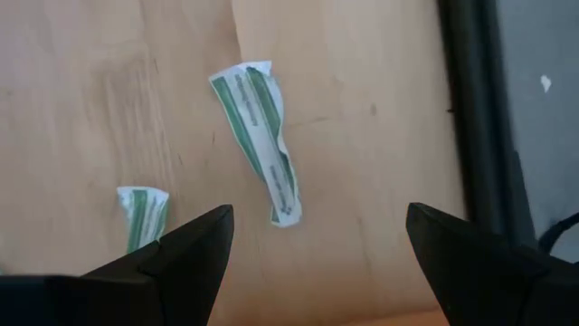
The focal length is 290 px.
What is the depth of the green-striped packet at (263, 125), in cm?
15.5
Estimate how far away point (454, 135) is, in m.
0.165
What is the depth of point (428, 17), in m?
0.161
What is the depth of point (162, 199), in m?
0.155
